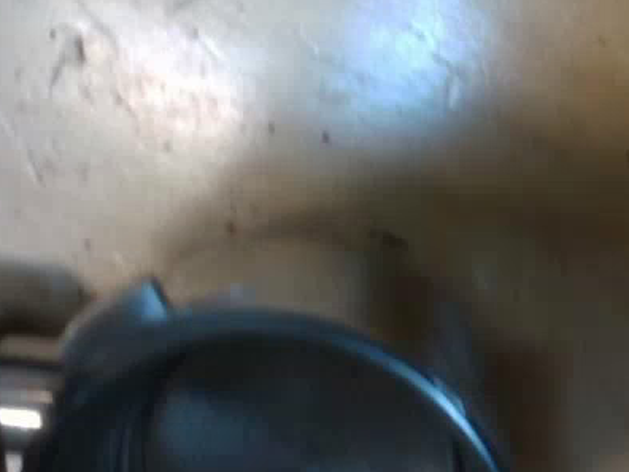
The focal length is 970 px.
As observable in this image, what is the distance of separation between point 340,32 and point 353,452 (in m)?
0.059

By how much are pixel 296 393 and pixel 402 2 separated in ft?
0.185

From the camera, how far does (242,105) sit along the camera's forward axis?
13.8cm

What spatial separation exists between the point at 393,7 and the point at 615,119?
0.033m

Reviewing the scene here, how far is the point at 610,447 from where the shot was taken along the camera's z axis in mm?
142

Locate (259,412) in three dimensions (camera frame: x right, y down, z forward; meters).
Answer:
(-0.008, 0.026, 0.141)

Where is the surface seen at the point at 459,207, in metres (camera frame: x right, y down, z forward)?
(0.020, -0.004, 0.136)

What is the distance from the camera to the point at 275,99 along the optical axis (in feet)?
0.449

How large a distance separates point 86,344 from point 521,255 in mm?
60

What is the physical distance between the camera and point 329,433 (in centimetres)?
13.9

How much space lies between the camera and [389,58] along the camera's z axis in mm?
131

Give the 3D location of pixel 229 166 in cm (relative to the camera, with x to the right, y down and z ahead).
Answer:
(-1.2, -1.0, 14.2)

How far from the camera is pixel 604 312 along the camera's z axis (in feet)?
0.445

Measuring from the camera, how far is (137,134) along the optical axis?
5.64 inches

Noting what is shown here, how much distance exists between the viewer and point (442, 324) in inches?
5.44

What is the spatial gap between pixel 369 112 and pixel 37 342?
2.44 inches

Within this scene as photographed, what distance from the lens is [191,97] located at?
0.140m

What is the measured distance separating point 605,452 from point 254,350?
54 mm
